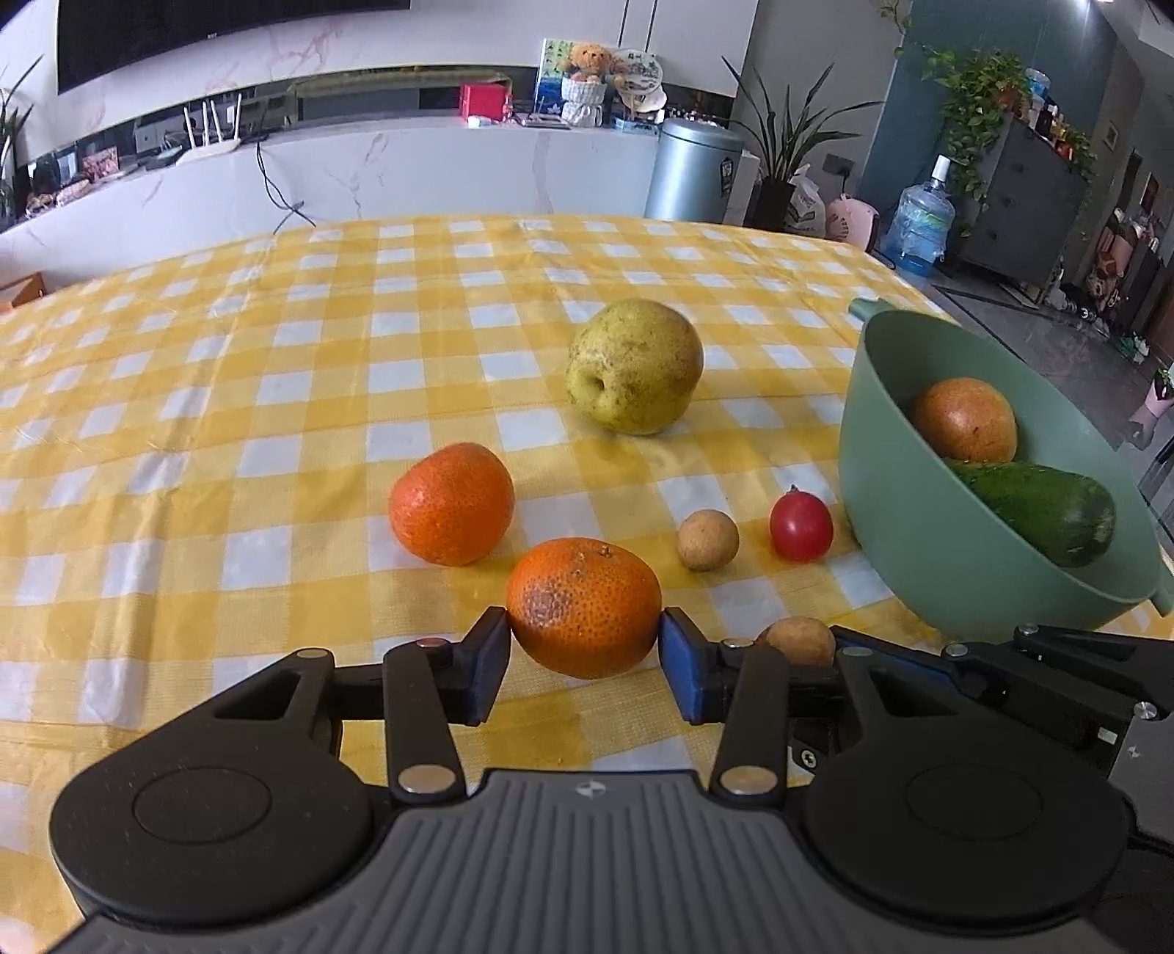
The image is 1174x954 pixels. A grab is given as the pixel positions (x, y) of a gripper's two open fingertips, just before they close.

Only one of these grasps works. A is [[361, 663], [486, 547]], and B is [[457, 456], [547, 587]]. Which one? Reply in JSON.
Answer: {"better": "B", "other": "finger_hits_object"}

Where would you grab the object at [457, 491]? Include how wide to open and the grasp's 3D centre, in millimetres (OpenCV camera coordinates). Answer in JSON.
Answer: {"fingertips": [[379, 565], [537, 526]], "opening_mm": 60, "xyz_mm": [-47, 20, 192]}

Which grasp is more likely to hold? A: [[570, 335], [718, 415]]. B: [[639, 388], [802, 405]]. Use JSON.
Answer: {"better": "A", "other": "finger_hits_object"}

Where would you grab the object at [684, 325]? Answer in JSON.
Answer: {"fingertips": [[540, 368], [714, 379]]}

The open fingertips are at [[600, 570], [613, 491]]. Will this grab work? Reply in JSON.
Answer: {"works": false, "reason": "misses"}

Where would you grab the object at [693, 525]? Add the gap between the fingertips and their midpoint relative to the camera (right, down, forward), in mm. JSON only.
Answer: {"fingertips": [[666, 489], [757, 613]], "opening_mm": 68, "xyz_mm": [48, 23, 215]}

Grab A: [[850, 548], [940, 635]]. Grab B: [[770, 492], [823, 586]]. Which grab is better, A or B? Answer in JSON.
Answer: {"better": "B", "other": "misses"}

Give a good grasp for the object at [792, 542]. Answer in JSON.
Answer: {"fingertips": [[746, 505], [843, 569]]}

